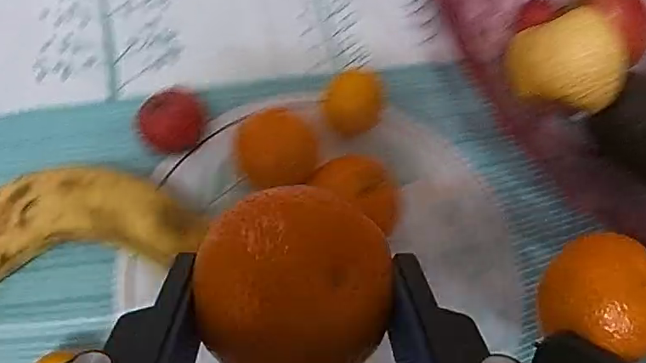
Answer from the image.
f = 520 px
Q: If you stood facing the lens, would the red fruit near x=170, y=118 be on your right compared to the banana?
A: no
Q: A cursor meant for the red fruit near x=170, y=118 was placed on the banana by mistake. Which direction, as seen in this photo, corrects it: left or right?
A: right
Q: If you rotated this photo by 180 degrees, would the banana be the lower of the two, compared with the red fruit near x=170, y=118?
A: no
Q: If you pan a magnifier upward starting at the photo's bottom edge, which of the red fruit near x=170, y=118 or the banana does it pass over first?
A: the banana
